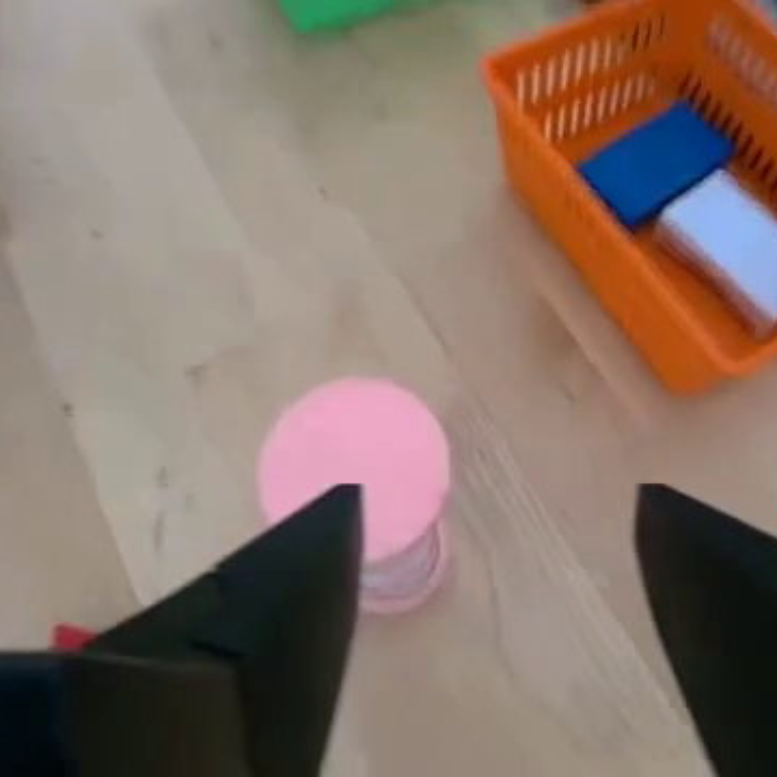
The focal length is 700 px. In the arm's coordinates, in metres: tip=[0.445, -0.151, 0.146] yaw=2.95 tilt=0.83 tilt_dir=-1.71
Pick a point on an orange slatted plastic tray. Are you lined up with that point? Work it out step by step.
Orange slatted plastic tray: pixel (588, 78)
Where the gripper would land, going straight down: (486, 636)
Error right in the picture ≈ 0.047 m
Error up in the picture ≈ 0.214 m
Picture right, in the arm's axes = (cos(yaw), sin(yaw)) = (cos(2.95), sin(2.95)) = (-0.982, 0.190)
Picture up, in the arm's axes = (-sin(yaw), cos(yaw)) = (-0.190, -0.982)
Move = error right · picture right + error up · picture up = 0.047 · (-0.982, 0.190) + 0.214 · (-0.190, -0.982) = (-0.087, -0.201) m
Goal = tip + move = (0.445, -0.151) + (-0.087, -0.201) = (0.358, -0.352) m
Distance to move = √((-0.087)² + (-0.201)²) = 0.219 m
Lined up (within 0.02 m)? 0.219 ≥ 0.02, so no
